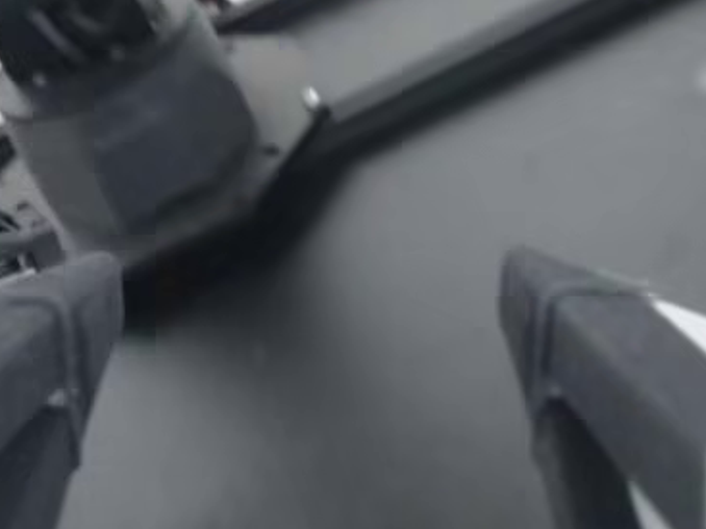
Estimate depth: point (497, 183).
0.562 metres or so.
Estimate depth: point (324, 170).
0.622 metres or so.
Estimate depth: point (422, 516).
0.432 metres or so.
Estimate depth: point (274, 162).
0.608 metres or so.
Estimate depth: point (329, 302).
0.539 metres or so.
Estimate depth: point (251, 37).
0.751 metres or so.
